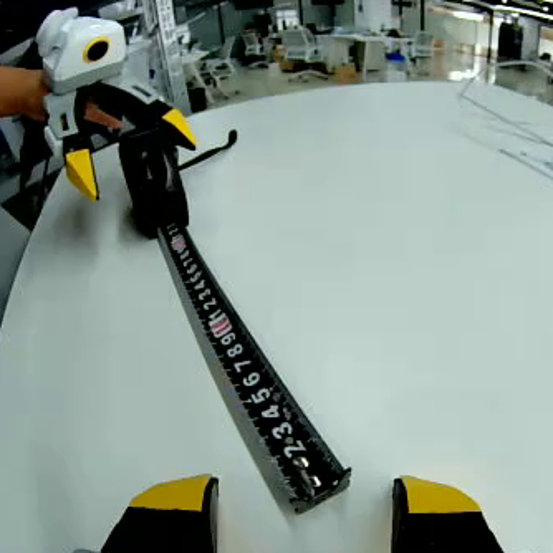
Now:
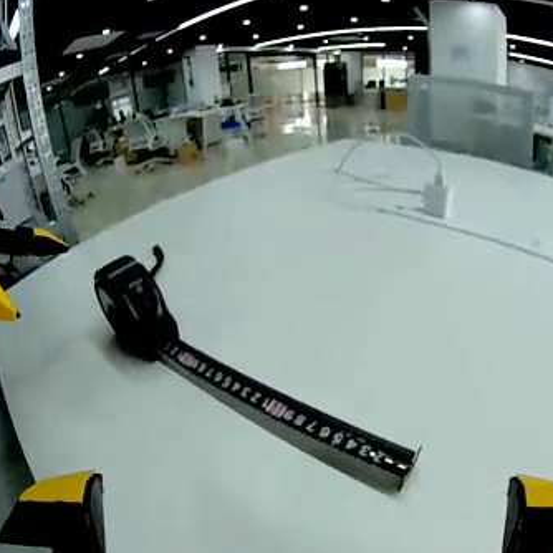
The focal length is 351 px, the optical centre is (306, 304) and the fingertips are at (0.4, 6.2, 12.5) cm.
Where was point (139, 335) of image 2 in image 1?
[145, 207]
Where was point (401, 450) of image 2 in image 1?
[327, 457]
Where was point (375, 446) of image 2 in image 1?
[298, 431]
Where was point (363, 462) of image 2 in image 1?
[266, 447]
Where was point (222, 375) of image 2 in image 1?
[196, 268]
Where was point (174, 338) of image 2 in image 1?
[182, 220]
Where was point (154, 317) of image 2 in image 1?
[163, 189]
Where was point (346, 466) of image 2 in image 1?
[249, 440]
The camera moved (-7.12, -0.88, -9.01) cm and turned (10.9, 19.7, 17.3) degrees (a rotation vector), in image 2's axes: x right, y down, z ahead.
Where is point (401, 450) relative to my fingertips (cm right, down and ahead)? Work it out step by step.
Match in image 1: (327, 457)
Lens distortion: significant, but it mostly cancels in the depth
Without the rotation = (327, 457) rotated by (-10.9, -19.7, -17.3) degrees = (263, 552)
Disparity in x = 263 − 401 = -138 px
Pixels from centre = 263 − 306 = -43 px
Depth = (focal length × move right − pixels from centre × move ahead) ÷ disparity = (351 × (-7.12) − (-43) × (-9.01)) ÷ (-138) = (-2499.12 − 387.43) ÷ (-138) = -2886.55 ÷ (-138) = 20.9 cm
Right of the camera ≈ 6.2 cm
Down from the camera ≈ 9.5 cm
Offset = (right, down, depth) − fingertips = (6.2, 9.5, 20.9) − (0.4, 6.2, 12.5) = (5.8, 3.3, 8.4) cm
Would closing now pinch that exact spot? no
